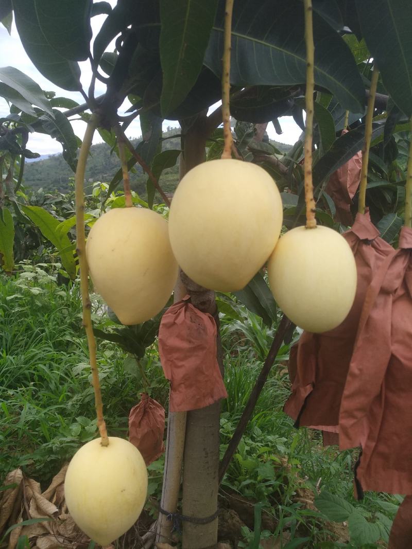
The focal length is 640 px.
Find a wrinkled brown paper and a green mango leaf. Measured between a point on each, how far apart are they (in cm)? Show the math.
Wrinkled brown paper: pixel (335, 343), depth ≈ 61.6 cm
Green mango leaf: pixel (343, 152), depth ≈ 66.9 cm
Difference in the image plane ≈ 19.5 cm
Depth difference = 66.9 − 61.6 = 5.3 cm
Distance = √(difference in the image plane² + depth difference²) = √(19.5² + 5.3²) = 20.2 cm
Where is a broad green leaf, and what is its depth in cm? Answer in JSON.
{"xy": [52, 235], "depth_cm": 128.2}
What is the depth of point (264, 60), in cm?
60.2
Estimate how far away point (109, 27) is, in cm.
59.9
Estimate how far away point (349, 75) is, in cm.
59.9
